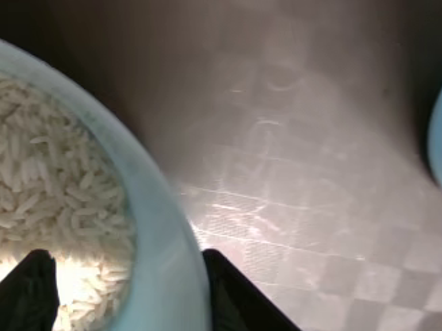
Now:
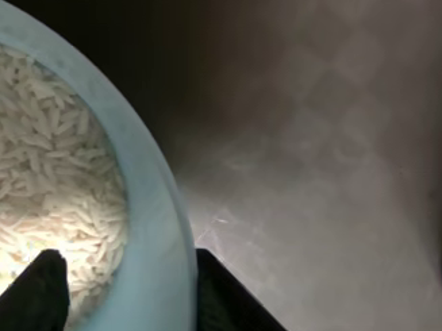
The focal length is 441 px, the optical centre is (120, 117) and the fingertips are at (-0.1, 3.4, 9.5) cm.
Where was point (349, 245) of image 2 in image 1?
[319, 171]
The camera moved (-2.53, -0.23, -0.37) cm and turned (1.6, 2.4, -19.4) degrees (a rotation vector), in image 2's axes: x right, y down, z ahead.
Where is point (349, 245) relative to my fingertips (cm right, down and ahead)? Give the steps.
Same point in image 1: (319, 171)
Lens distortion: small
Corrected for the turn = (319, 171) rotated by (-1.6, -2.4, 19.4) degrees = (268, 242)
Shift in x = 268 − 349 = -81 px
Pixels from centre = 268 − 120 = 148 px
Depth = (focal length × move right − pixels from centre × move ahead) ÷ shift = (441 × (-2.53) − 148 × (-0.37)) ÷ (-81) = (-1115.73 − (-54.76)) ÷ (-81) = -1060.97 ÷ (-81) = 13.1 cm
Right of the camera = (x − centre x) × depth ÷ focal length = (349 − 120) × 13.1 ÷ 441 = 6.8 cm
Down from the camera = (y − centre y) × depth ÷ focal length = (245 − 117) × 13.1 ÷ 441 = 3.8 cm
From the fingertips = (right, down, depth) − fingertips = (6.8, 3.8, 13.1) − (-0.1, 3.4, 9.5) = (6.9, 0.4, 3.6) cm
Between the fingers? no
